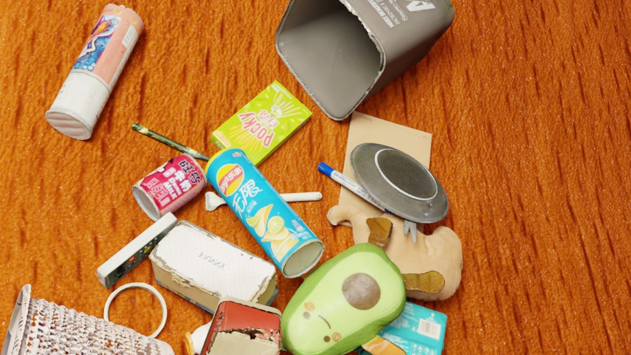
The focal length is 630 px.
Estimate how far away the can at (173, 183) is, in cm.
92.4
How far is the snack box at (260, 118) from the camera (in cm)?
102.0
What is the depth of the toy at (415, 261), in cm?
96.5
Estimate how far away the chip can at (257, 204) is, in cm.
89.2
